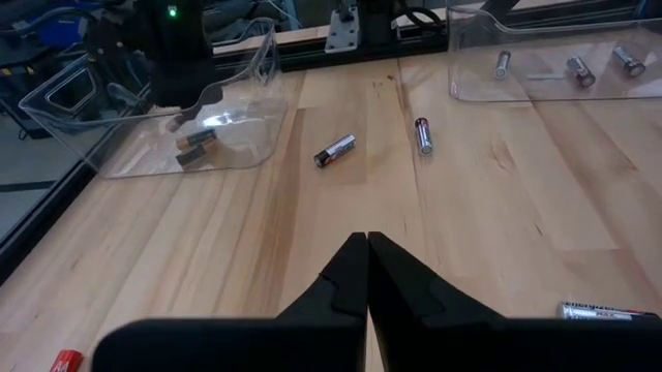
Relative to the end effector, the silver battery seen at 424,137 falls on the right.
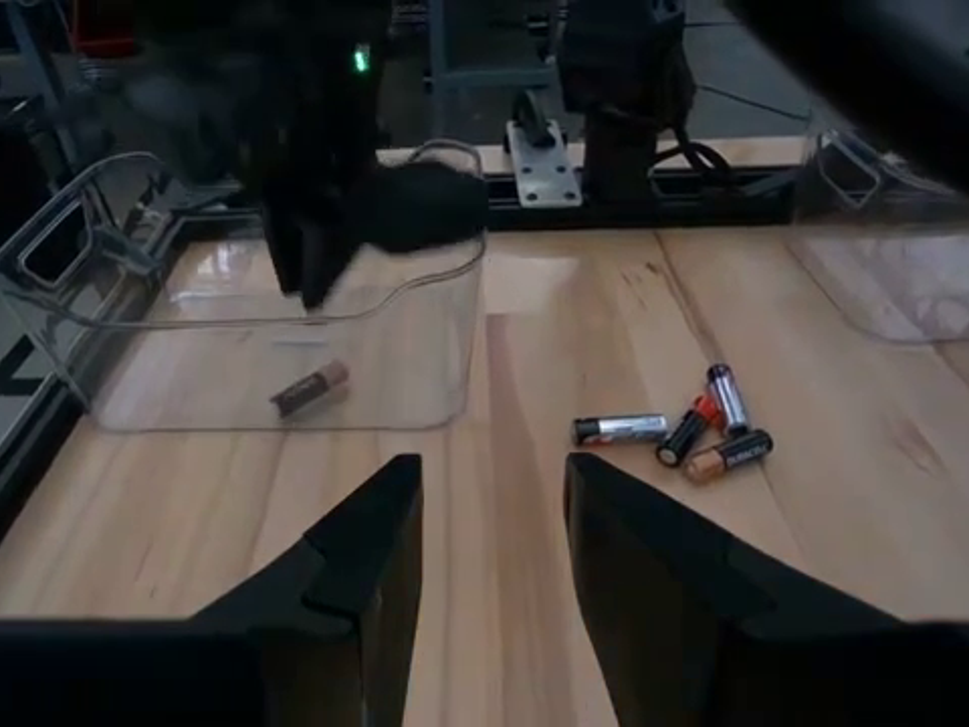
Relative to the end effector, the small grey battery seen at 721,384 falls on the right.
